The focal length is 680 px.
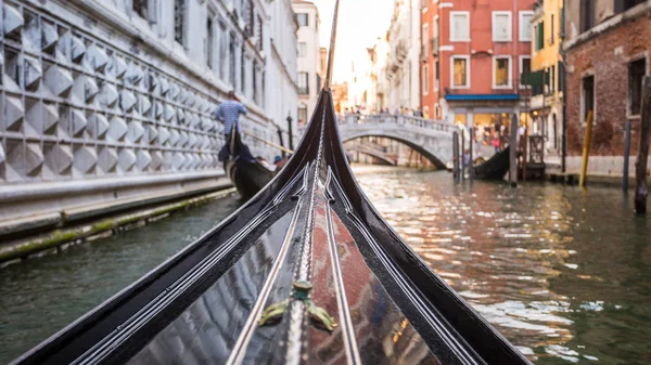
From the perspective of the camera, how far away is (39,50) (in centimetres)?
337

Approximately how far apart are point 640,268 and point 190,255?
6.89 ft

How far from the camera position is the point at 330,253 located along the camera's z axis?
1.15 meters

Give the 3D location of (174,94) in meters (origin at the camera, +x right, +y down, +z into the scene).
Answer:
(-1.37, -0.80, 6.16)

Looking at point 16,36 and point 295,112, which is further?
point 295,112

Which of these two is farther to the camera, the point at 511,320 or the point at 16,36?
the point at 16,36

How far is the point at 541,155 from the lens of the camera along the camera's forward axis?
1090 centimetres

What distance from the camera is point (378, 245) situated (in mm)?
1538

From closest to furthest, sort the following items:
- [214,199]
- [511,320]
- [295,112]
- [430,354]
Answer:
[430,354], [511,320], [214,199], [295,112]

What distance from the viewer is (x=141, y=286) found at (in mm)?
1213

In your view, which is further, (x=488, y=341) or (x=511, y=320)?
(x=511, y=320)

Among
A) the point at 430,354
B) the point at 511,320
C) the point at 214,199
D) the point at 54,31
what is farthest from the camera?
the point at 214,199

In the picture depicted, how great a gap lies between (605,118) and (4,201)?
7.63 meters

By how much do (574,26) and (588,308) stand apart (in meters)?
8.54

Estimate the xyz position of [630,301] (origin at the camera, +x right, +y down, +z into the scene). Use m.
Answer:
(0.99, 0.39, 2.21)

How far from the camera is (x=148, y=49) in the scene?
17.1 feet

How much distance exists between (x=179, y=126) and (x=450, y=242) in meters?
3.53

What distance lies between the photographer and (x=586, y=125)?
9172 millimetres

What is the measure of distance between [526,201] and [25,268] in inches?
185

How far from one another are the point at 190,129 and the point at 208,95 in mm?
1066

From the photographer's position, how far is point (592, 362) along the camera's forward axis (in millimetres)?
1639

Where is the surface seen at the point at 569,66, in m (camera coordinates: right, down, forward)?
(3.61, -1.72, 10.08)

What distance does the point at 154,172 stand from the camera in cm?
543
